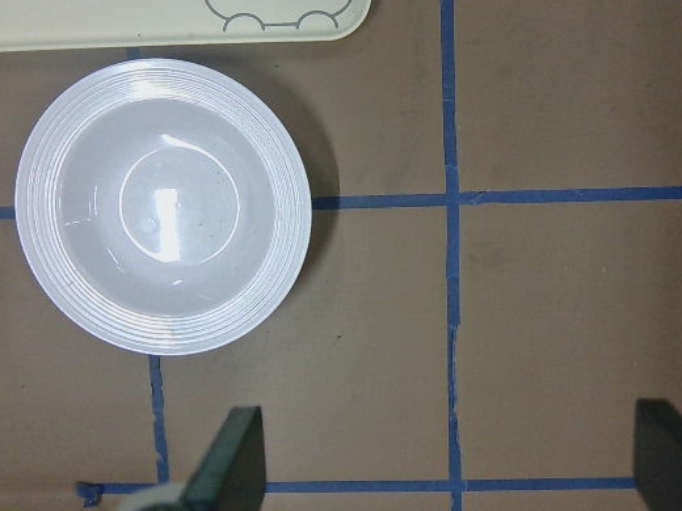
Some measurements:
**What's the minimum gripper opening that fits around the white round plate, in cm? Answer in JSON.**
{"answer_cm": 22.0}

**I want to know how far the white round plate is from the camera. Measure in cm. Answer in JSON.**
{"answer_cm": 47.6}

